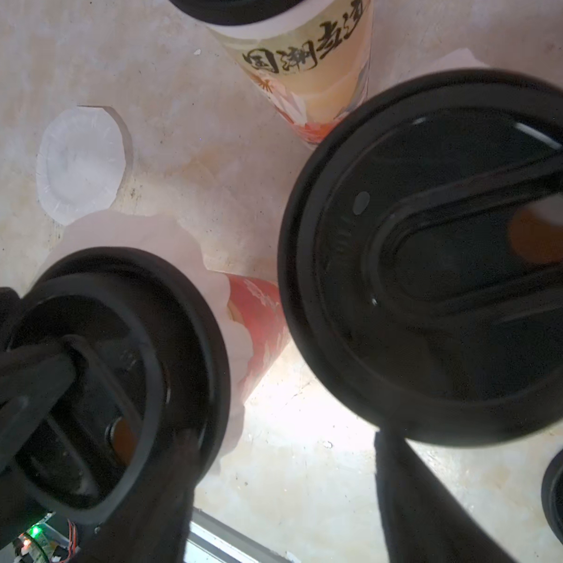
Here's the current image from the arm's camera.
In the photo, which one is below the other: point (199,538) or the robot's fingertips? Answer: Point (199,538).
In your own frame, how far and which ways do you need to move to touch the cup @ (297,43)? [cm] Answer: Right by 0.4 centimeters, up by 10.9 centimeters and forward by 8.8 centimeters.
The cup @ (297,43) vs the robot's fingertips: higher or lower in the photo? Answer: Higher.
